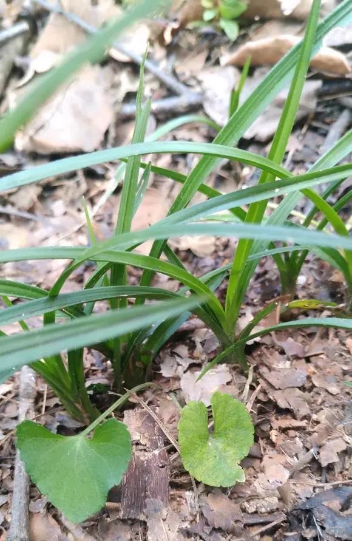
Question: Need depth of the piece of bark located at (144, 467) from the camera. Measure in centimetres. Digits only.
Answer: 19.3

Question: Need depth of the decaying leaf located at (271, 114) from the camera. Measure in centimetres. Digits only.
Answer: 30.3

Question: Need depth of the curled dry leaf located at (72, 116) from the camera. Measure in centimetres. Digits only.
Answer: 32.8

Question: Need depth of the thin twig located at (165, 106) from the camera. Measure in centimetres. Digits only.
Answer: 32.9

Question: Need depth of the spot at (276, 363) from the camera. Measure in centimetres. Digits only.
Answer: 22.0

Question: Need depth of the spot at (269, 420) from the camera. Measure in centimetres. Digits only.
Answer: 20.5

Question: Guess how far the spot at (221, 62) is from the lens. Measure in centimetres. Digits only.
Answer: 33.6

